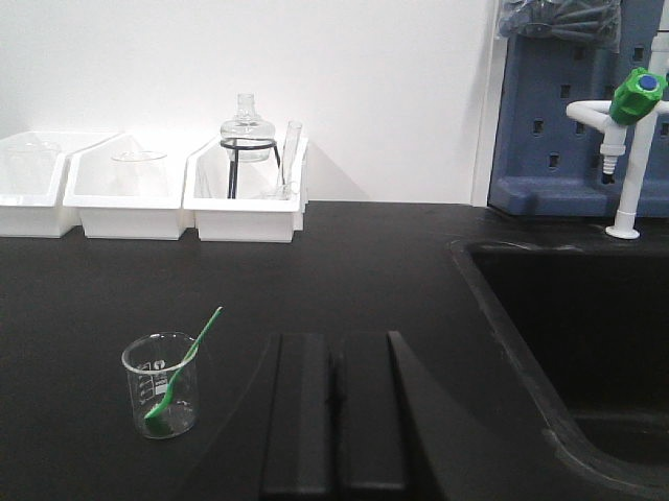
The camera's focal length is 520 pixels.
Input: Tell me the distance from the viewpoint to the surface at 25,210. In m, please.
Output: 0.694 m
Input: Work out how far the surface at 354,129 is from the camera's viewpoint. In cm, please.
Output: 87.2 cm
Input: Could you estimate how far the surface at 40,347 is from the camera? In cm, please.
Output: 46.9 cm
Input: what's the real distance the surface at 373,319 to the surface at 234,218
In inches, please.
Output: 10.5 in
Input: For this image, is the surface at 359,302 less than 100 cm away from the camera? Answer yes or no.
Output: yes
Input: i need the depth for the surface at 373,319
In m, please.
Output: 0.523 m
